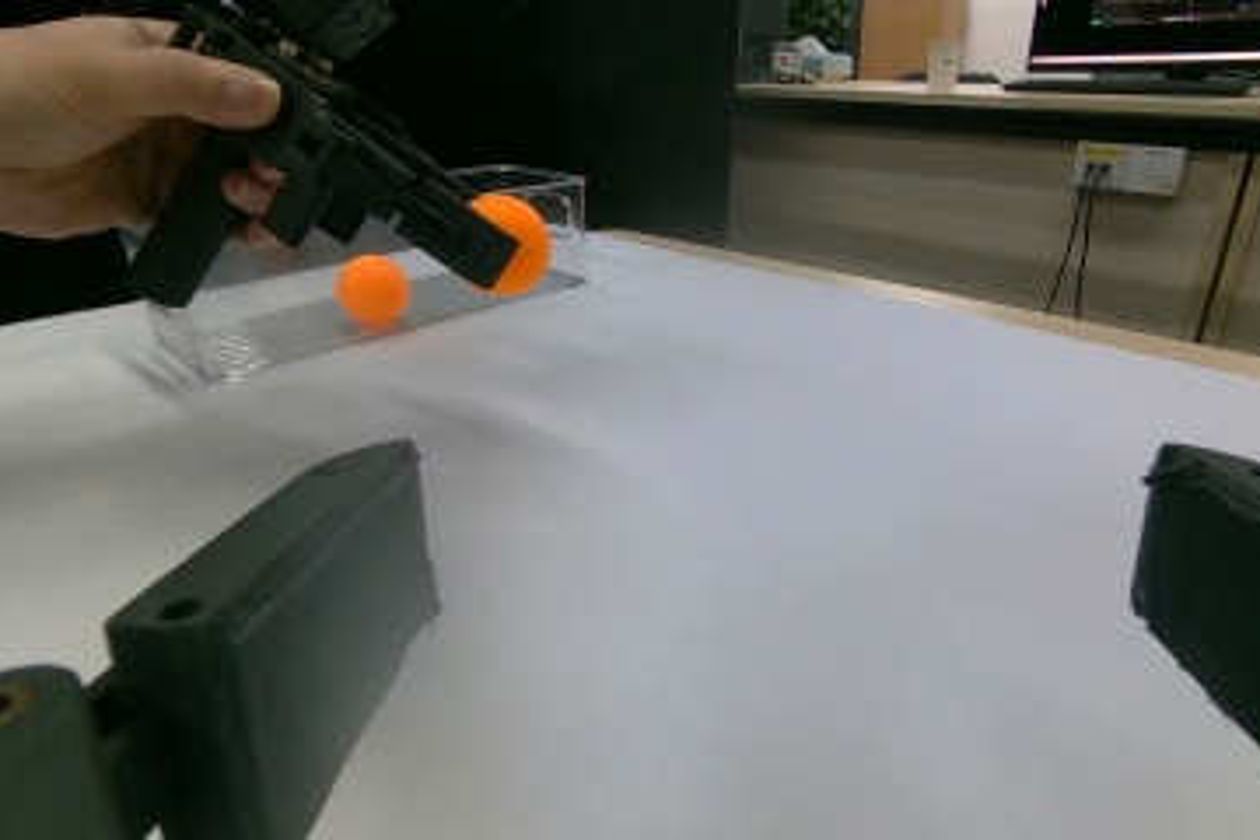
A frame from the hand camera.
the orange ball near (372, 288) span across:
37 mm
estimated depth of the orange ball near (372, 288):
419 mm
